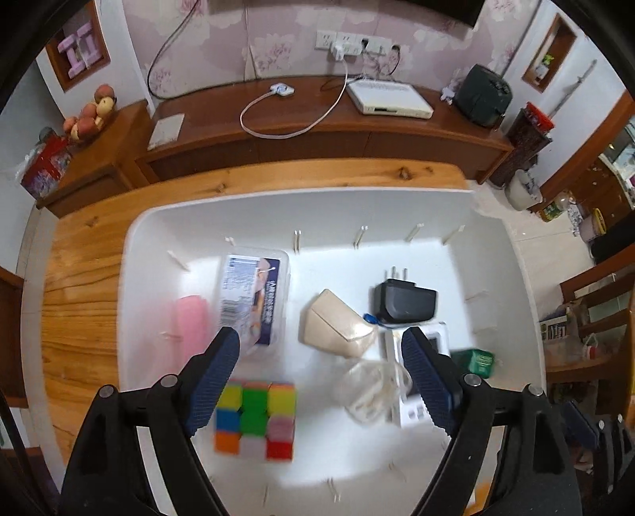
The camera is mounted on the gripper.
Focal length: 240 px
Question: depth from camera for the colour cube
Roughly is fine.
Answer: 13 centimeters

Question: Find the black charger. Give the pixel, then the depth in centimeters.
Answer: column 404, row 303, 20 centimeters

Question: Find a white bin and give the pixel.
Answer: column 516, row 278

